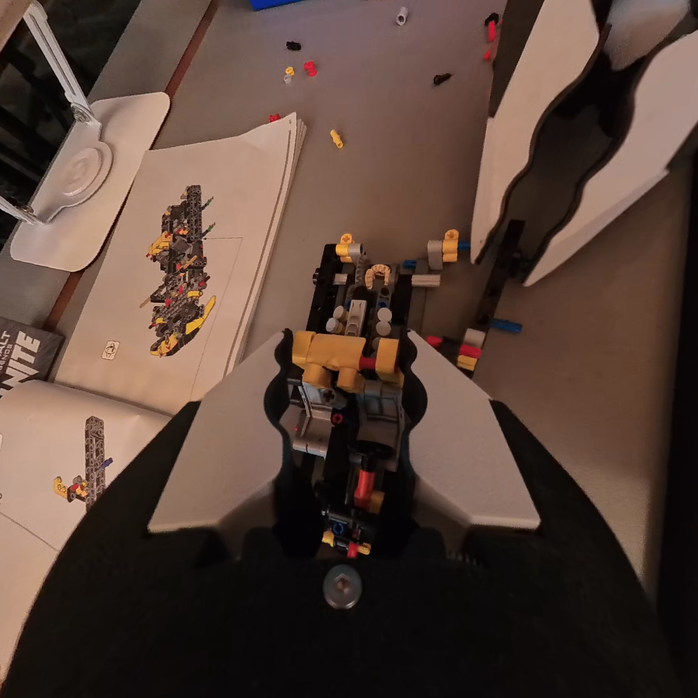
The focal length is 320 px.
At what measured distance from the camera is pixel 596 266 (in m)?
0.17

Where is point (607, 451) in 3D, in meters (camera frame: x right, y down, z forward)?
(0.121, 0.048, 0.149)

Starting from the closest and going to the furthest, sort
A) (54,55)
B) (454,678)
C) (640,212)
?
(454,678), (640,212), (54,55)

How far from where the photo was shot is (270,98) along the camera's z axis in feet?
1.02

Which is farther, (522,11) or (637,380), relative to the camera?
(637,380)

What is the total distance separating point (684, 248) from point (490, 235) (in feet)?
0.32

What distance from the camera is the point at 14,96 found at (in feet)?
6.76

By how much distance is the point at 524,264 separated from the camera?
6.98 inches

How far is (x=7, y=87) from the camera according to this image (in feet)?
7.01

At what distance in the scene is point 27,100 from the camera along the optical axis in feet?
6.54

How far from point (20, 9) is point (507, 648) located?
444 millimetres

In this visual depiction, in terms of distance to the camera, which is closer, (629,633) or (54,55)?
(629,633)

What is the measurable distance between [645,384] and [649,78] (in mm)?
123

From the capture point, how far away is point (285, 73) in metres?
0.32

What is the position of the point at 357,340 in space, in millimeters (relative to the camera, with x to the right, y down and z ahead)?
(4, -3, 140)

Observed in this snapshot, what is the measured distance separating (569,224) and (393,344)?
0.322 feet

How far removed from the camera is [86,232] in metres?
0.34

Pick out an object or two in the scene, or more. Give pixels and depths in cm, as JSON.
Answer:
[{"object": "chassis", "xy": [361, 309], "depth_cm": 16.4}, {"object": "table", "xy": [403, 164], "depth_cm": 23.8}]
